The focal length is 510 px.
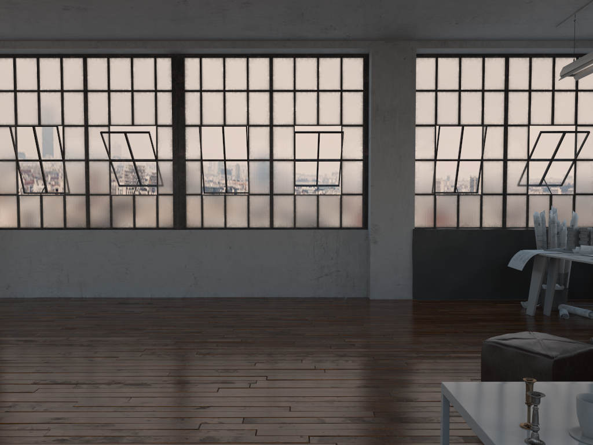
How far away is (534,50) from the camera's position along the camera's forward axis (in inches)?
256

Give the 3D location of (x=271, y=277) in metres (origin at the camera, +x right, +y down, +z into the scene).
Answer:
(-0.33, 0.53, 6.75)

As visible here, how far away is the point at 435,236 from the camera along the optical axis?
653cm

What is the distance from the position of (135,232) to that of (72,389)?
3701 millimetres

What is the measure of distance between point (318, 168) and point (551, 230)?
2.97 metres

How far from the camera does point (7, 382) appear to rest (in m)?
3.36

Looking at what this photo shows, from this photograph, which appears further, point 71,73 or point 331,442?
point 71,73

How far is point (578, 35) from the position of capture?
6.23 metres

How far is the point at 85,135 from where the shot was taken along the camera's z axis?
22.0ft

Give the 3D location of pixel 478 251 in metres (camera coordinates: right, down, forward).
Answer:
(2.31, 0.18, 6.54)

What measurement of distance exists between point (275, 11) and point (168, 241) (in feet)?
10.2

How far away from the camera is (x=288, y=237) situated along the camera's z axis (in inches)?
265

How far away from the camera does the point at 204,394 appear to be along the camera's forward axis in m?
3.13

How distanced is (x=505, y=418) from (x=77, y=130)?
21.3 feet

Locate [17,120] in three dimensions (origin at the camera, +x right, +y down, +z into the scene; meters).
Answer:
(-3.66, -1.52, 6.73)

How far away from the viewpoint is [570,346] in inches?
108

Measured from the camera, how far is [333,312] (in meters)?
5.71

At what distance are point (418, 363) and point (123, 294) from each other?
436cm

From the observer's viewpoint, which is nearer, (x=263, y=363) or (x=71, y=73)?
(x=263, y=363)

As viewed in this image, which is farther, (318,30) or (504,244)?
(504,244)

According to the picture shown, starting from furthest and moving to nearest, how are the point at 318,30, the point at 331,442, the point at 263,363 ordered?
the point at 318,30 > the point at 263,363 > the point at 331,442

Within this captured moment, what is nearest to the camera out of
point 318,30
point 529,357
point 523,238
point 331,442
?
point 331,442

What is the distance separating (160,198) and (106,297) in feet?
4.86
